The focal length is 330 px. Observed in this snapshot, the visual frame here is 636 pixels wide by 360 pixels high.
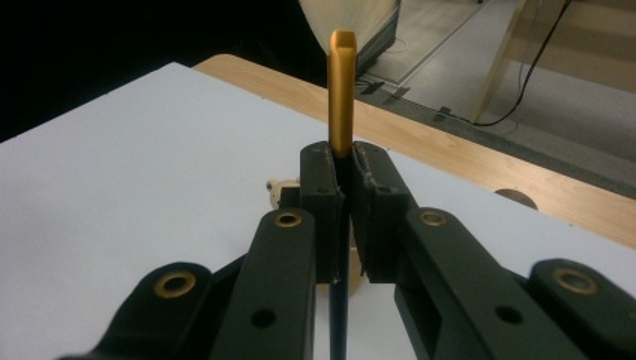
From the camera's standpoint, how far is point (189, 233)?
1.035ft

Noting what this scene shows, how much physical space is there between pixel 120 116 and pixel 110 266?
24.1cm

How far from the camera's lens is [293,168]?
14.82 inches

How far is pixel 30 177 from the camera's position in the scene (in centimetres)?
36.6

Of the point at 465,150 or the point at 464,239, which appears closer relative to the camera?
the point at 464,239

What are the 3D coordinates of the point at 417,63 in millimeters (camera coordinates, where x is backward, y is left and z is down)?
(-2071, -638, -738)

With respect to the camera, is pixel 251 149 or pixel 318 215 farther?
pixel 251 149

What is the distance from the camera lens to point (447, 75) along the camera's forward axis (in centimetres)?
197.1

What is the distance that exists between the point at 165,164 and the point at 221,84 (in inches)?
7.00

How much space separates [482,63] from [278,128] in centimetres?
209.8

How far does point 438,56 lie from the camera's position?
2.145 m

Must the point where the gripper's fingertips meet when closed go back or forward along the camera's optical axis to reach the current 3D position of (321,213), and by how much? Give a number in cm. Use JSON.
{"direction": "back", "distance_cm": 3.3}

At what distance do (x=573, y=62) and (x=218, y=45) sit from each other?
136.9cm

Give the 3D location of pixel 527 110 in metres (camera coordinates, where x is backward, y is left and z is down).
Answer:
(-1.723, -1.115, -0.369)

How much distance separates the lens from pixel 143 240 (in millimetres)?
310

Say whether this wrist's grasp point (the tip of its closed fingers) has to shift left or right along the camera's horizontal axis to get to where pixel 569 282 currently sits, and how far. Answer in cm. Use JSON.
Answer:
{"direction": "right", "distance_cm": 3.7}

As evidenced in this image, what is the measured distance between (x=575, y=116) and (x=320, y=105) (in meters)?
1.794

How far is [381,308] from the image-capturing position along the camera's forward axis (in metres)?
0.264

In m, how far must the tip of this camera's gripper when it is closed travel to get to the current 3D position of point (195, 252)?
0.232

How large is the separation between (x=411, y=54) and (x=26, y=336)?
2.293 meters

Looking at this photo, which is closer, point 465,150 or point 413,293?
point 413,293

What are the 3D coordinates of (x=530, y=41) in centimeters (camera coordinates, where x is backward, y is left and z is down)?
(-127.0, -83.5, -54.3)

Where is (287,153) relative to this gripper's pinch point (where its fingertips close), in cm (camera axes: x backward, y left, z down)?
(-28.2, 4.5, -3.8)

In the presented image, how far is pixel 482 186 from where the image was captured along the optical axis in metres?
0.386

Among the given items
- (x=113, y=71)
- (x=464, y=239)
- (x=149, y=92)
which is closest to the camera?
(x=464, y=239)

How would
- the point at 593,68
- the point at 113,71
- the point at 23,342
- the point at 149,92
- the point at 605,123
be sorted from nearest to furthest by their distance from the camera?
1. the point at 23,342
2. the point at 149,92
3. the point at 113,71
4. the point at 593,68
5. the point at 605,123

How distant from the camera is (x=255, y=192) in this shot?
0.352 meters
